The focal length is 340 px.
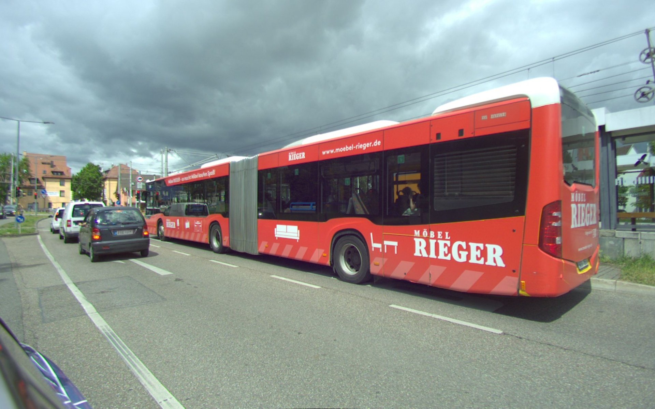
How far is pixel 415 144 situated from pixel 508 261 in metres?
2.11

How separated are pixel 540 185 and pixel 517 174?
36 centimetres

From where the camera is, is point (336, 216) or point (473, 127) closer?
point (473, 127)

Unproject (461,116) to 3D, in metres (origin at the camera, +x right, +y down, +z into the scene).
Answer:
(1.96, -1.19, 4.78)

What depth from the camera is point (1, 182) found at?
72.9 m

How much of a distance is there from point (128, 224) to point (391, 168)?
793cm

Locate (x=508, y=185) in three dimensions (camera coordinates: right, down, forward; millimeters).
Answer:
(2412, -223, 4413)

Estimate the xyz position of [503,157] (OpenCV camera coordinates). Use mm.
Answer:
(2376, -582, 4468)

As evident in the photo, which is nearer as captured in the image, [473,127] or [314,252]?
[473,127]

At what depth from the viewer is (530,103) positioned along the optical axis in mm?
4140

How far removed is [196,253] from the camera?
1137cm

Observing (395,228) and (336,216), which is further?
(336,216)

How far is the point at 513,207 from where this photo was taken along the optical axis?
4.26m

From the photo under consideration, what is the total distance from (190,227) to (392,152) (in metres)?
9.14

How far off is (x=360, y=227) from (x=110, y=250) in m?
7.50

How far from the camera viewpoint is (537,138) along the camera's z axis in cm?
410

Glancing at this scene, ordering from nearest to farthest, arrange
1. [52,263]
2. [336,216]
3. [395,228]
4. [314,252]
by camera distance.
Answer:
[395,228]
[336,216]
[314,252]
[52,263]

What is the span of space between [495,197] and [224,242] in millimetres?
7913

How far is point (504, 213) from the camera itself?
440 cm

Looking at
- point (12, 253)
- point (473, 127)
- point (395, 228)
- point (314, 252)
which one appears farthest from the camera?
point (12, 253)

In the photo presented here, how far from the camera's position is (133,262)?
9601 mm

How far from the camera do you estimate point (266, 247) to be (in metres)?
8.54

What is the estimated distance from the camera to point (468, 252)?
4.67m
